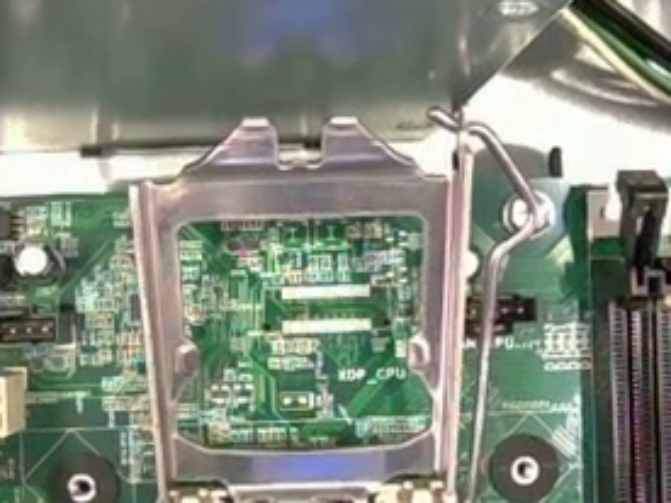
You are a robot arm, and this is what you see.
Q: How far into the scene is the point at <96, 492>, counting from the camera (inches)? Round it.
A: 6 inches
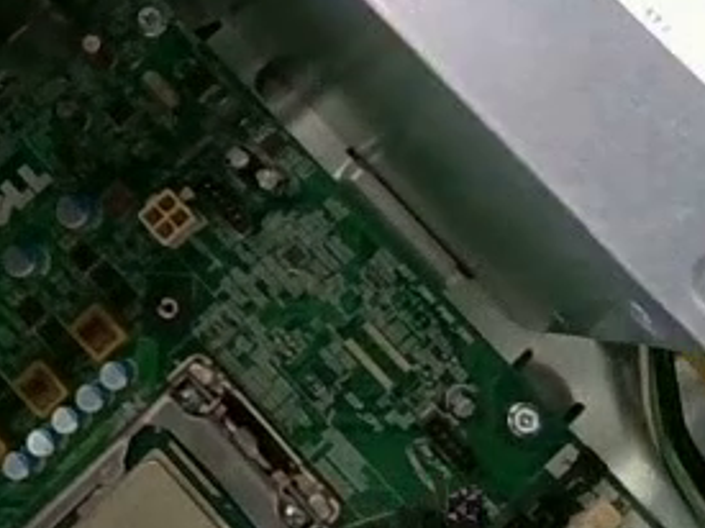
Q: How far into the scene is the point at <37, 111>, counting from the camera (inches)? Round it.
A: 10 inches
